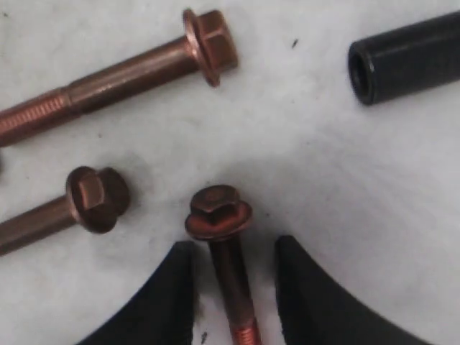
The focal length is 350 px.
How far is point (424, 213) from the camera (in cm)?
10.6
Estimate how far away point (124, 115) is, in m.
0.100
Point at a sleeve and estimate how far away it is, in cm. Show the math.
Location: (410, 57)
Edge pixels: (399, 28), (418, 91)
Size in the image = √((418 − 399)² + (91 − 28)²) = 66 px
Physical size ≈ 1.7 cm
Depth = focal length × physical size ÷ size in the image = 350 × 1.7 ÷ 66 = 9.0 cm
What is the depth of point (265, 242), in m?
0.110
